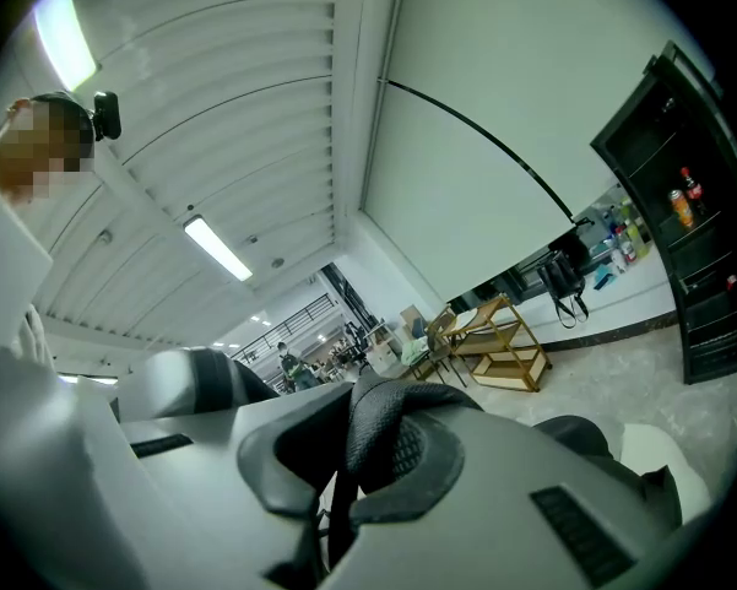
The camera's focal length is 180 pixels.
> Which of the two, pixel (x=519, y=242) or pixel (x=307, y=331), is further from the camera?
Pixel (x=307, y=331)
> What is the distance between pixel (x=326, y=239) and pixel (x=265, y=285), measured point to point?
~141 centimetres
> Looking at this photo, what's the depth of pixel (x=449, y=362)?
~238 centimetres
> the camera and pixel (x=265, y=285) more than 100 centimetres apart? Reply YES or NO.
YES
